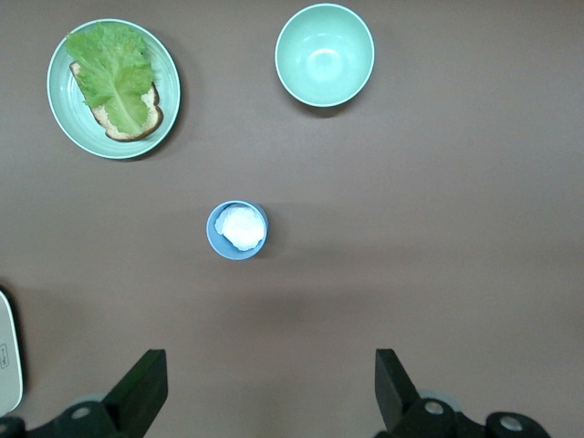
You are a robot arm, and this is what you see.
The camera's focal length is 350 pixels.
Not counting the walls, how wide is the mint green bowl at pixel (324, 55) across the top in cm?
12.7
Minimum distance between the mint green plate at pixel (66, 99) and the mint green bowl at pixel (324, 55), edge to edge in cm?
14.6
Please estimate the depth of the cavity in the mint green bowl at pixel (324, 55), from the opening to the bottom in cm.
4.0
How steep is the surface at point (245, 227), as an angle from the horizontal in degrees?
4
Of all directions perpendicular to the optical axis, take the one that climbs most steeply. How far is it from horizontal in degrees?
7
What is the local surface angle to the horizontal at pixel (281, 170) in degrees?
0
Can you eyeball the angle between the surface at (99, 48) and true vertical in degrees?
85
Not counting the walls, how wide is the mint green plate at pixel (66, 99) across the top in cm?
18.9
